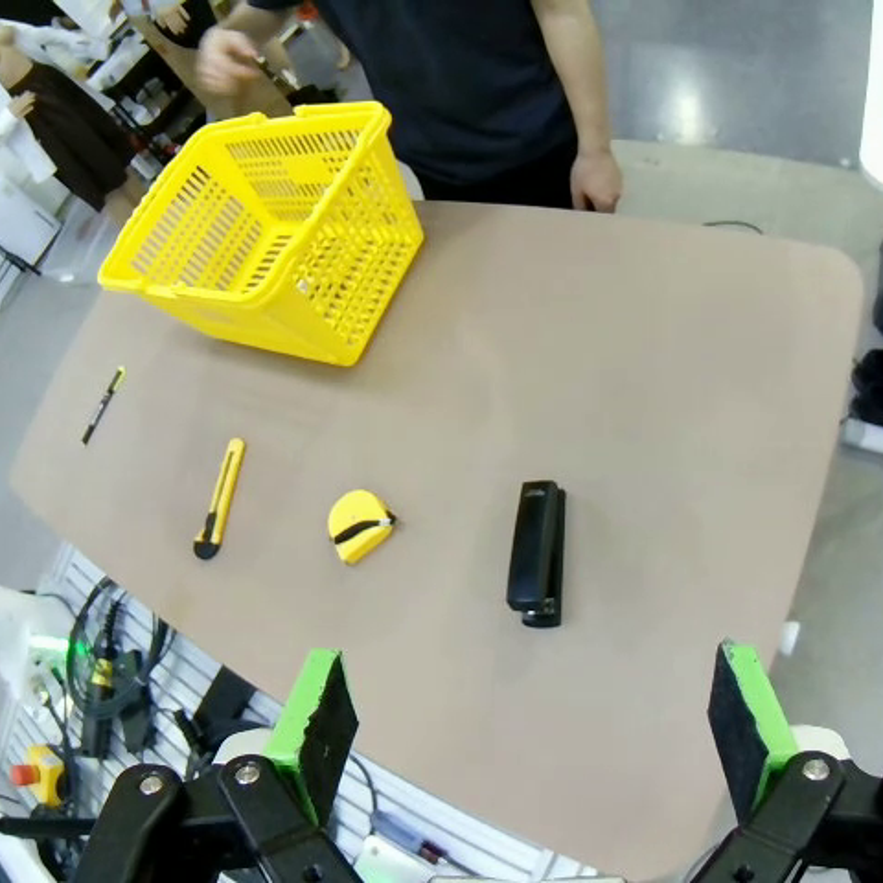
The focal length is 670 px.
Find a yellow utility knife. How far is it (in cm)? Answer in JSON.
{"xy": [206, 543], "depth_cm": 68.3}
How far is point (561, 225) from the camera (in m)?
0.704
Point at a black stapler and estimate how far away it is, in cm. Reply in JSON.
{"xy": [538, 543], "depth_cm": 52.8}
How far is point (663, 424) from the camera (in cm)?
57.8
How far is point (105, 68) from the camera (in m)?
2.121
